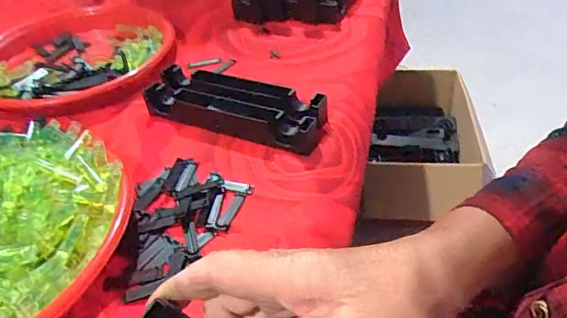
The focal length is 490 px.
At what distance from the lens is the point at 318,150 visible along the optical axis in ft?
1.53

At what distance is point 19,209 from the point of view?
376mm

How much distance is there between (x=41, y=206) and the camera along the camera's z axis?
0.38m

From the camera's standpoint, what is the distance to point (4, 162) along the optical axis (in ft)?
1.36

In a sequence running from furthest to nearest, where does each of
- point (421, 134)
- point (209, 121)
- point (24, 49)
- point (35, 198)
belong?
point (421, 134) → point (24, 49) → point (209, 121) → point (35, 198)

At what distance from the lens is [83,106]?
0.53 m

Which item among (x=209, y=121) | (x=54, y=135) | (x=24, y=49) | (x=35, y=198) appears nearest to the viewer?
(x=35, y=198)

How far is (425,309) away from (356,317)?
0.107 feet

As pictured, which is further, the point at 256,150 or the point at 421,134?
the point at 421,134

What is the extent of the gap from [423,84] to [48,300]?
1094mm

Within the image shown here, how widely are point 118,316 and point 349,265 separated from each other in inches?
7.88

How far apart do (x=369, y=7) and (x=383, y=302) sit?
1.962 feet

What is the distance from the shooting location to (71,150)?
42.3cm

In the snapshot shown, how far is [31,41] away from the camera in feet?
2.15

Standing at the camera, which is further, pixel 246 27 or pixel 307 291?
pixel 246 27

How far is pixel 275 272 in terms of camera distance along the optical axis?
231 mm

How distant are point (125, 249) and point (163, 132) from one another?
0.15m

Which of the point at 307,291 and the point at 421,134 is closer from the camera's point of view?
the point at 307,291

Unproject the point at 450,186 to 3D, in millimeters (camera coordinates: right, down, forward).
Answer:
(325, 54, 950)

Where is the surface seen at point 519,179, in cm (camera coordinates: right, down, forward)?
(14.3, 1.2, 29.6)

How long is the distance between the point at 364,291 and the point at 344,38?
484 mm

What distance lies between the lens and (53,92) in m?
0.53

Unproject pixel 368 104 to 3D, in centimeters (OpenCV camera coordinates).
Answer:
(9.5, -6.1, 54.3)
